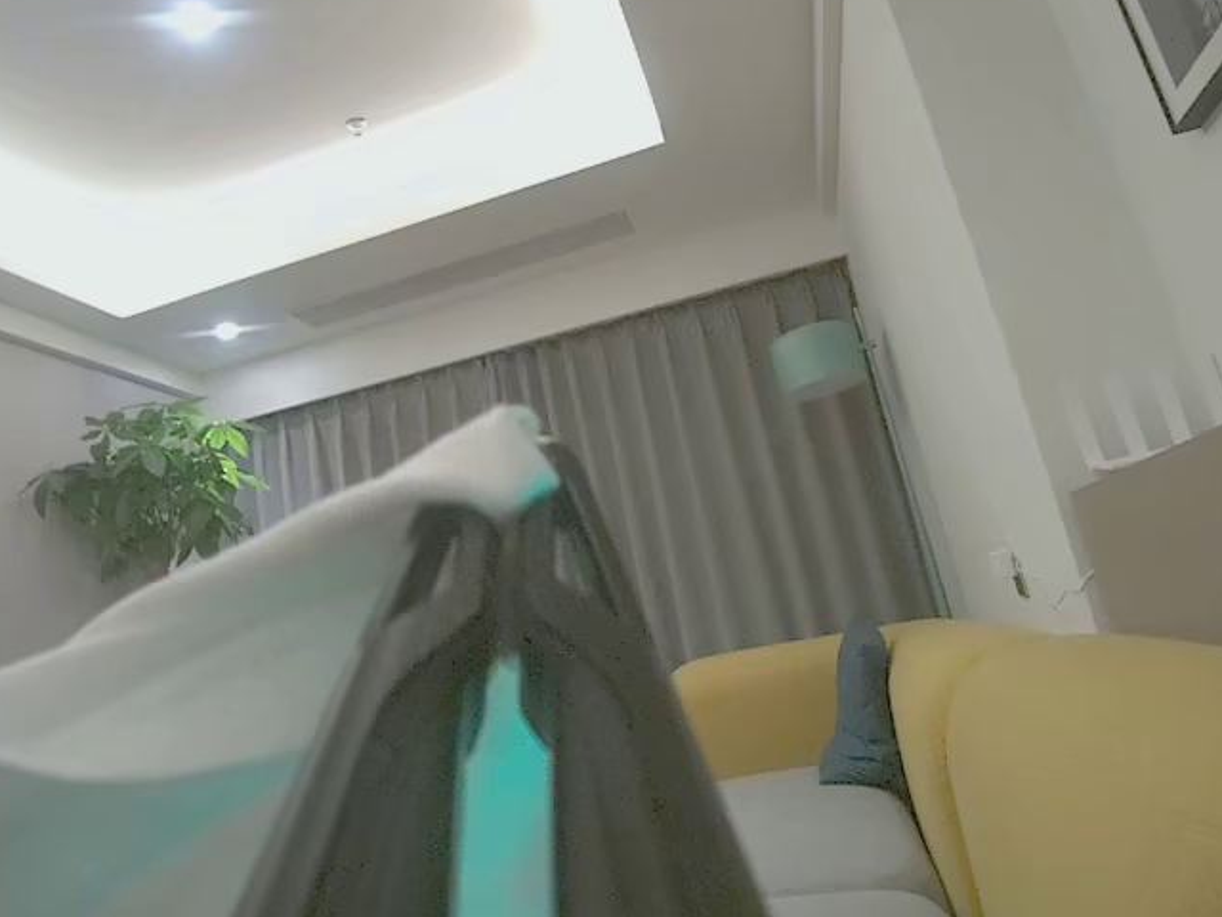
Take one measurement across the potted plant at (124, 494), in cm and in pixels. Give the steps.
Real span ≈ 73.1 cm
Endpoints: (44, 517), (239, 463)
Apparent span = √((239 − 44)² + (517 − 463)²) = 202 px
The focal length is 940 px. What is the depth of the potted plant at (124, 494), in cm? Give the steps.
Distance from the camera = focal length × real span / apparent span = 940 × 73.1 / 202 = 340.2 cm
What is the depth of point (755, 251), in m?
3.795
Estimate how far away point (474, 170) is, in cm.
329.9
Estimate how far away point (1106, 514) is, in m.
1.394
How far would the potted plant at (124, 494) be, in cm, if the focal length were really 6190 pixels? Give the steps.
Distance from the camera = focal length × real span / apparent span = 6190 × 73.1 / 202 = 2240.0 cm
